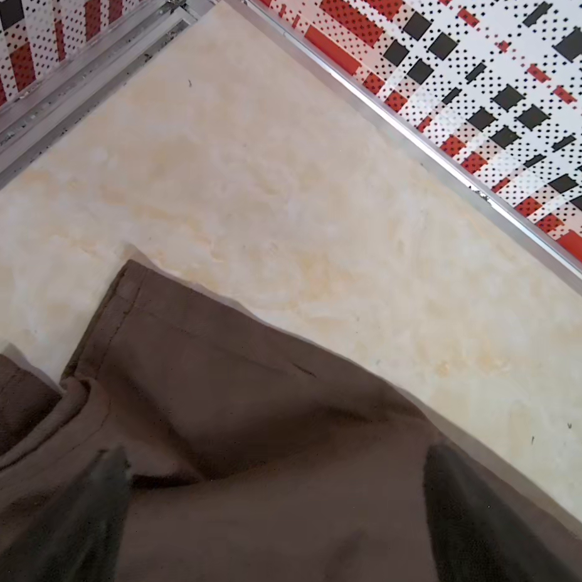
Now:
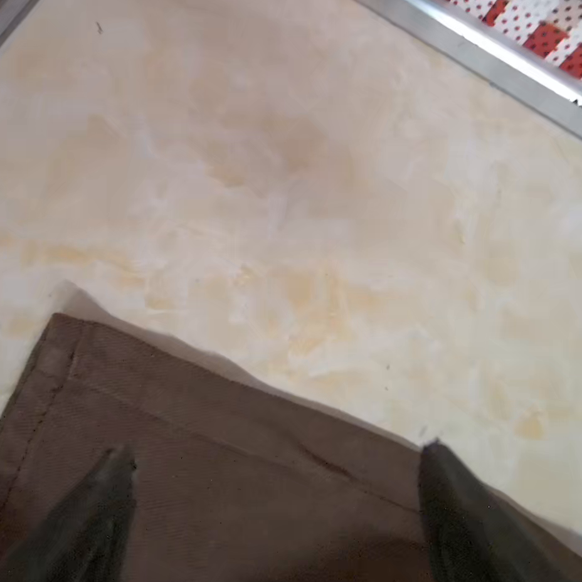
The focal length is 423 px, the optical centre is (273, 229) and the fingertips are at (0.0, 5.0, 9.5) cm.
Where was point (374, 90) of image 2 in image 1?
[354, 153]
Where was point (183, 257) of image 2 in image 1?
[235, 231]
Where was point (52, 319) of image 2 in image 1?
[128, 263]
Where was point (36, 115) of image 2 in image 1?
[147, 127]
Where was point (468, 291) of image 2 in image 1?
[406, 282]
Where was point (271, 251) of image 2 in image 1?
[289, 237]
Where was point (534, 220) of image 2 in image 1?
[445, 247]
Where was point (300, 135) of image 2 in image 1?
[309, 171]
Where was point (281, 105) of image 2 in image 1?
[298, 151]
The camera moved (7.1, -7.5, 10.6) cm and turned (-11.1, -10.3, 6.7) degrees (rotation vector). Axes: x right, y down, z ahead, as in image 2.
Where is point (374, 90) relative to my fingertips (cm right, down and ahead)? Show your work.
Same point in image 1: (354, 153)
Lens distortion: small
Without the rotation = (354, 153) rotated by (11.1, 10.3, -6.7) degrees = (428, 43)
Disparity in x = 428 - 374 = 54 px
Pixels from centre = 428 - 273 = 155 px
Depth = (focal length × move right - pixels from centre × move ahead) / disparity = (423 × 7.1 - 155 × 10.6) / 54 = (3003.3 - 1643) / 54 = 1360.3 / 54 = 25.2 cm
Right of the camera ≈ 6.0 cm
Down from the camera ≈ -7.8 cm
From the fingertips = (right, down, depth) - fingertips = (6.0, -7.8, 25.2) - (0.0, 5.0, 9.5) = (6.0, -12.8, 15.7) cm
If I closed now, would that point be between the fingertips? no
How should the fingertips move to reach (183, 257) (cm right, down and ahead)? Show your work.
Same point in image 1: (235, 231)
Lens distortion: small
Without the rotation = (235, 231) rotated by (11.1, 10.3, -6.7) degrees = (307, 148)
Disparity in x = 307 - 183 = 124 px
Pixels from centre = 307 - 273 = 34 px
Depth = (focal length × move right - pixels from centre × move ahead) / disparity = (423 × 7.1 - 34 × 10.6) / 124 = (3003.3 - 360.4) / 124 = 2642.9 / 124 = 21.3 cm
Right of the camera = (x - centre x) × depth / focal length = (183 - 273) × 21.3 / 423 = -4.5 cm
Down from the camera = (y - centre y) × depth / focal length = (257 - 229) × 21.3 / 423 = 1.4 cm
From the fingertips = (right, down, depth) - fingertips = (-4.5, 1.4, 21.3) - (0.0, 5.0, 9.5) = (-4.5, -3.6, 11.8) cm
If I closed now, would that point be between the fingertips? no
